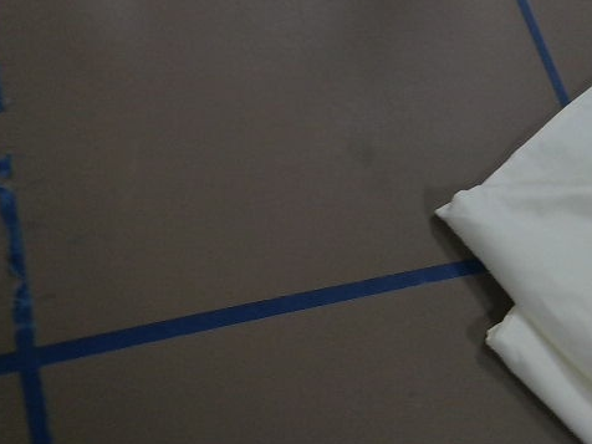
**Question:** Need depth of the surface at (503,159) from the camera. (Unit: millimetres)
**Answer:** 413 mm.

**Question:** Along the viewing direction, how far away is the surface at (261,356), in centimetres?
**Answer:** 33.1 cm.

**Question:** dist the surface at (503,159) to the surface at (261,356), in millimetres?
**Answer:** 223 mm.

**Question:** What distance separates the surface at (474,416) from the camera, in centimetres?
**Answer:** 34.7 cm.

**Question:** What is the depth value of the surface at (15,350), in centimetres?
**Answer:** 30.4 cm.

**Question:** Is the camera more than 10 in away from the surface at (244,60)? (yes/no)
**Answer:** Yes.

